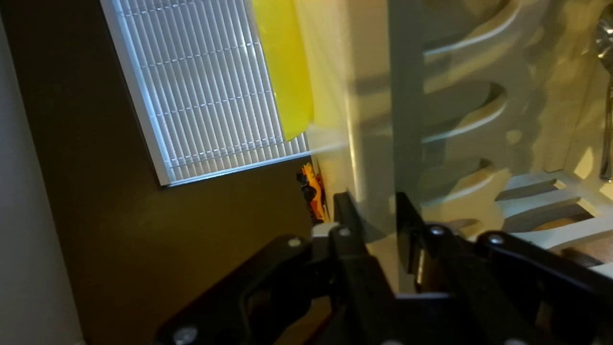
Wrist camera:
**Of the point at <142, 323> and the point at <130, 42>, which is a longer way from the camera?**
The point at <142, 323>

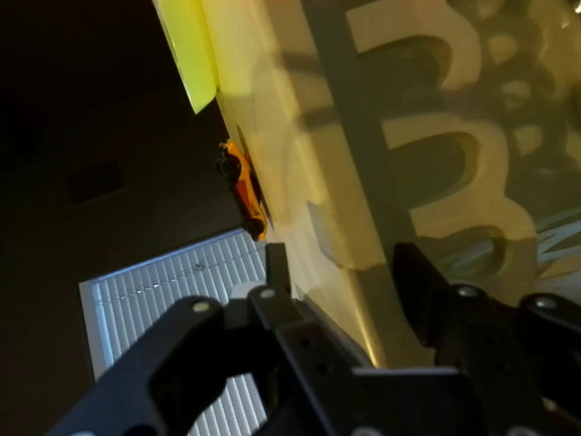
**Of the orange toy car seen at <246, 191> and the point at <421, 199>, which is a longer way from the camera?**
The orange toy car seen at <246, 191>

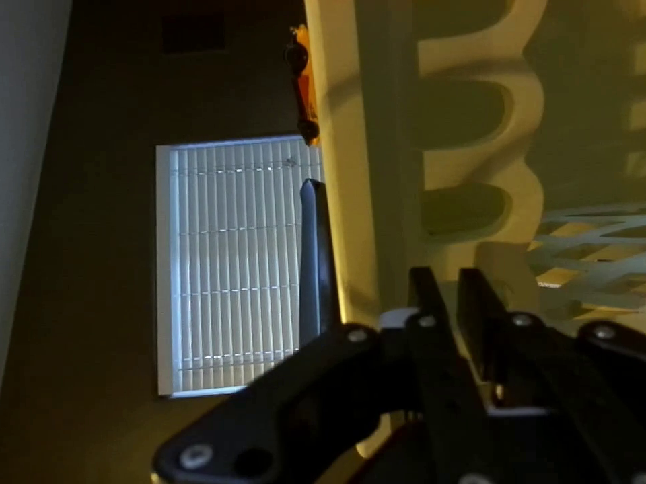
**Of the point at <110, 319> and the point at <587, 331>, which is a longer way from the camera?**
The point at <110, 319>

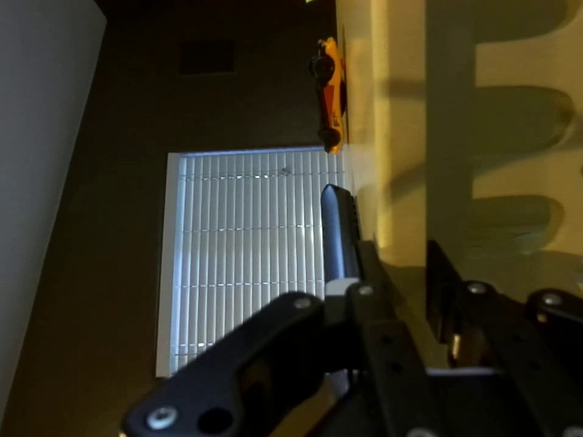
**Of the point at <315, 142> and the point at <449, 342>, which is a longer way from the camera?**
The point at <315, 142>

